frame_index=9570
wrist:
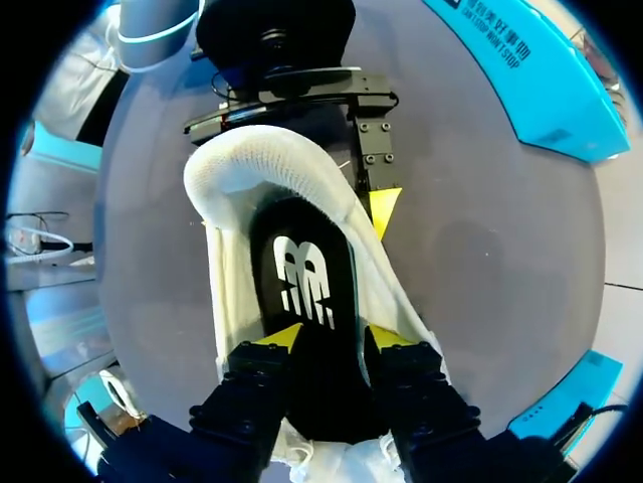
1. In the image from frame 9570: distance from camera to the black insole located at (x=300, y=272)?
119 millimetres
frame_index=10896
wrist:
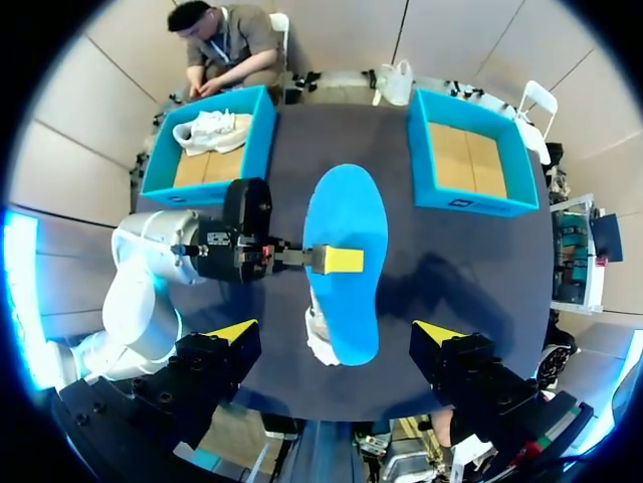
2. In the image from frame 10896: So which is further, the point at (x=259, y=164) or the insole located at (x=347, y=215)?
the point at (x=259, y=164)
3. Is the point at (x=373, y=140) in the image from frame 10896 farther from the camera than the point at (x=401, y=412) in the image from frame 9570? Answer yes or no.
yes
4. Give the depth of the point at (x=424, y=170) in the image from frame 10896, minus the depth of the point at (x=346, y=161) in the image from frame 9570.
284 millimetres
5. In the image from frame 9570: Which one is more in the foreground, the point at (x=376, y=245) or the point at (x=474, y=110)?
the point at (x=376, y=245)
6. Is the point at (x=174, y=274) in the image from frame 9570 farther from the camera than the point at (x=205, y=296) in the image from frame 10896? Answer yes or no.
no
